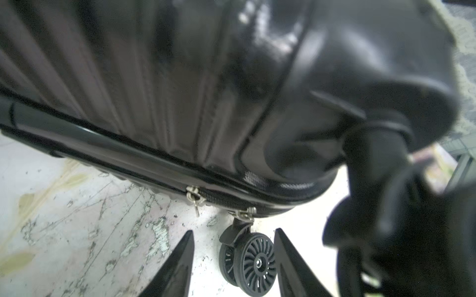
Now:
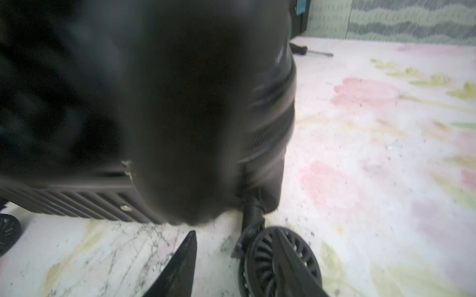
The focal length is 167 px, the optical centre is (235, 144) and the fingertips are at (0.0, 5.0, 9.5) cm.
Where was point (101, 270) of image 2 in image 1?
[90, 214]
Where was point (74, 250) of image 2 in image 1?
[52, 185]
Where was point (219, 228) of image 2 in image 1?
[208, 208]
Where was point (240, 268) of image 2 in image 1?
[226, 250]
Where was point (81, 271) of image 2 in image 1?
[65, 209]
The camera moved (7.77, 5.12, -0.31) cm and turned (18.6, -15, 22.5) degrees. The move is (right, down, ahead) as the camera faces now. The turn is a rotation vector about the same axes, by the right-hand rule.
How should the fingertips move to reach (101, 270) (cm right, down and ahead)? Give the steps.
Match in image 1: (90, 214)
Lens distortion: small
With the camera's turn undone = (90, 214) rotated by (-18.6, 15, -22.5) degrees = (176, 321)
Shift in x = 176 - 101 = 75 px
Pixels from centre = 176 - 235 = -59 px
Depth = (focal length * move right - pixels from centre * move ahead) / shift = (167 * 7.77 - (-59) * (-0.31)) / 75 = (1297.59 - 18.29) / 75 = 1279.3 / 75 = 17.1 cm
Right of the camera ≈ -13.7 cm
Down from the camera ≈ 12.1 cm
From the fingertips = (right, down, depth) - fingertips = (-13.7, 12.1, 17.1) - (0.0, 5.0, 9.5) = (-13.7, 7.1, 7.6) cm
Between the fingers? no
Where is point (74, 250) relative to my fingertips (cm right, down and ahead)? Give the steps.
Match in image 1: (52, 185)
Lens distortion: small
With the camera's turn undone = (52, 185) rotated by (-18.6, 15, -22.5) degrees = (140, 294)
Shift in x = 140 - 74 = 66 px
Pixels from centre = 140 - 235 = -95 px
Depth = (focal length * move right - pixels from centre * move ahead) / shift = (167 * 7.77 - (-95) * (-0.31)) / 66 = (1297.59 - 29.45) / 66 = 1268.14 / 66 = 19.2 cm
Right of the camera ≈ -18.5 cm
Down from the camera ≈ 11.5 cm
From the fingertips = (right, down, depth) - fingertips = (-18.5, 11.5, 19.2) - (0.0, 5.0, 9.5) = (-18.5, 6.5, 9.7) cm
Between the fingers? no
